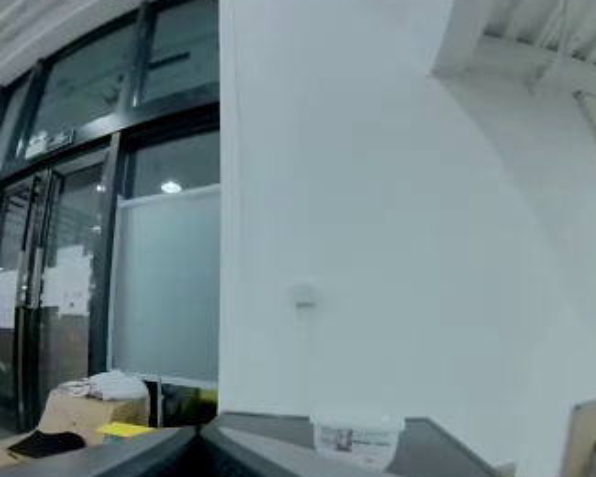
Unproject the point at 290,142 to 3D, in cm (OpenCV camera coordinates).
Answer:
(-2.4, -47.5, 138.9)

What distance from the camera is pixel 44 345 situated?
1413 millimetres

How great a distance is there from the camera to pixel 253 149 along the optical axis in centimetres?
138.8

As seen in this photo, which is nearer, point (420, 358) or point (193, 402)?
point (420, 358)

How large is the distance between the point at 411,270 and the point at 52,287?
7.852 ft

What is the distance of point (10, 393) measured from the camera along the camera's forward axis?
4.205ft

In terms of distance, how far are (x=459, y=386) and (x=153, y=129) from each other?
245.0cm

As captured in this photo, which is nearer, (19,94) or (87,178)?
(87,178)

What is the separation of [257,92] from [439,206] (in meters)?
1.08

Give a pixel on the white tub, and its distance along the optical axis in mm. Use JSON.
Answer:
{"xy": [358, 435], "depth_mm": 410}

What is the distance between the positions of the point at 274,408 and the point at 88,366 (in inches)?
52.11

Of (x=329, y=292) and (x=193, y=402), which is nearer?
(x=329, y=292)

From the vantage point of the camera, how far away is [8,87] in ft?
8.32

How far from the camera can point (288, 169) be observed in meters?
1.34

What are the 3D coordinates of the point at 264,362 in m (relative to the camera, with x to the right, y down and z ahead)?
(-0.121, 0.523, 1.096)

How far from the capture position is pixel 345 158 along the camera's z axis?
135.2cm

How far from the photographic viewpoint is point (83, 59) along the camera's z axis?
2461 mm

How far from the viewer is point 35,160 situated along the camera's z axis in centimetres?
185.2
